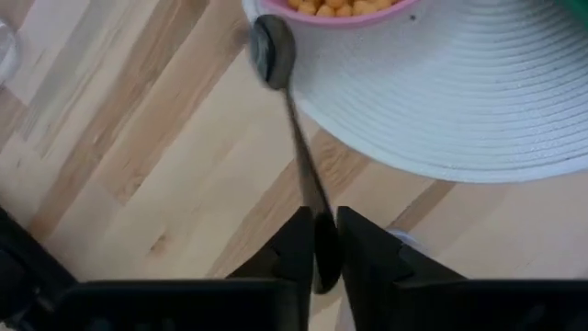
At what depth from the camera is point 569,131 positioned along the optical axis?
0.648 ft

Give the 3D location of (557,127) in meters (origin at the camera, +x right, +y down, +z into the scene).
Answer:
(0.176, -0.028, 0.199)

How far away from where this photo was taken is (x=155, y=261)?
276 millimetres

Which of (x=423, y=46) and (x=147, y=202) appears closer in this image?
(x=423, y=46)

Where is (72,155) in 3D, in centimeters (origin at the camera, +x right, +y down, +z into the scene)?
(-21.1, -1.2, 27.6)

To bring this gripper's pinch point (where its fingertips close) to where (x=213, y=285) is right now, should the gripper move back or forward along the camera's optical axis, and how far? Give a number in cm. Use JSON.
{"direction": "back", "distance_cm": 7.4}

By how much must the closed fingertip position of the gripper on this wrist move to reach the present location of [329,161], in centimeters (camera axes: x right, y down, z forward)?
(1.5, -2.5, 12.2)

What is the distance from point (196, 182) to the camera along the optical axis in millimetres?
256

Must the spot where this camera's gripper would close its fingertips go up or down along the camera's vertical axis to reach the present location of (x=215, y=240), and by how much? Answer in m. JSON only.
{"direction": "down", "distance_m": 0.044}

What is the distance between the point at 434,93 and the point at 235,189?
170 millimetres

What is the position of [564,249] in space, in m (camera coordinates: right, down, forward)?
(0.191, 0.058, 0.211)

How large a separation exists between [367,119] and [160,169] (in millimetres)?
180

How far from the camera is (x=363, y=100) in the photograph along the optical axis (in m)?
0.22

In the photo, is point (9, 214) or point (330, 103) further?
point (9, 214)

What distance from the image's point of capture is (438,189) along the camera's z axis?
220 mm

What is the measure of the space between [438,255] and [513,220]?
0.189 feet

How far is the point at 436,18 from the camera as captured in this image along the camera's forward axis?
20.2 cm

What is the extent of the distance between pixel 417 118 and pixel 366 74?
0.05 m

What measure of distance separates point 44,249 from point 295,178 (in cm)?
26.7

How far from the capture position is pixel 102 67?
257mm

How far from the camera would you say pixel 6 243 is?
277 mm

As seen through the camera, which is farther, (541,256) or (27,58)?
(27,58)

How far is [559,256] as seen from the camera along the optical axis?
0.21 m

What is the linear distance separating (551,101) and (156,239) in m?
0.33

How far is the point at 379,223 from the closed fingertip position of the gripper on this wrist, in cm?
13.6
